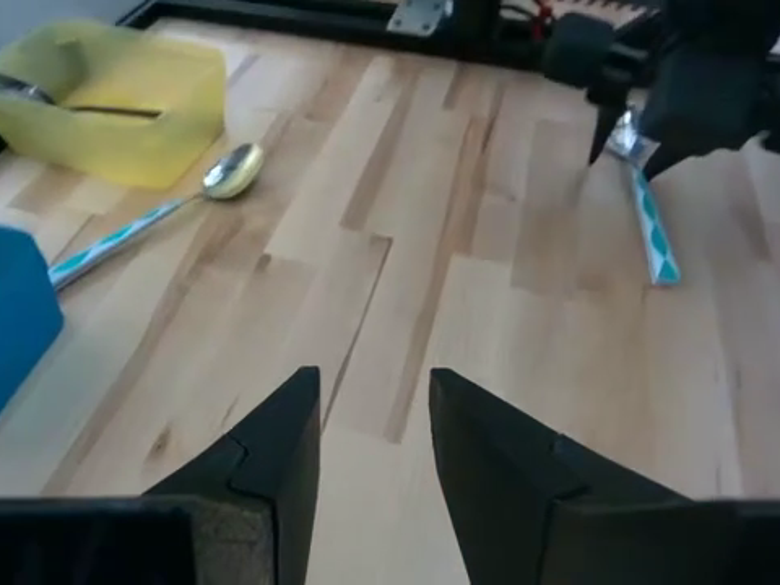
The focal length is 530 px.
> Swinging the camera right or left: which one points it more at the spoon near (231, 176)? Return JSON.
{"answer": "left"}
> On which side should I place a label so it stays clear of the spoon near (231, 176), right or left? Return JSON.
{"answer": "right"}
